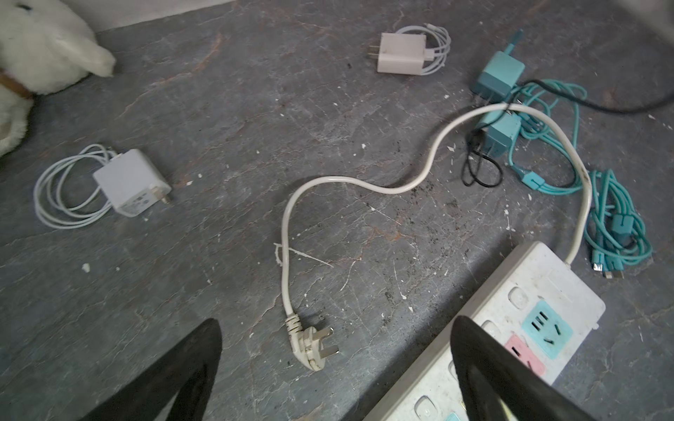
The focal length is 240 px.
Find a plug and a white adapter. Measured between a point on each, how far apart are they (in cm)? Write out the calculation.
Plug: at (310, 351), depth ≈ 20.5 cm
White adapter: at (132, 183), depth ≈ 25.1 cm
Difference in the image plane ≈ 24.0 cm
Depth difference = 25.1 - 20.5 = 4.6 cm
Total distance = sqrt(difference in the image plane^2 + depth difference^2) = sqrt(24.0^2 + 4.6^2) = 24.4 cm
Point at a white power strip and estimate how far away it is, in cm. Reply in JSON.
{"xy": [534, 306], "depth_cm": 21.8}
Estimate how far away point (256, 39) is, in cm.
35.0
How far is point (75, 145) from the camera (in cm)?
29.5
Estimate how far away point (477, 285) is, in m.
0.25
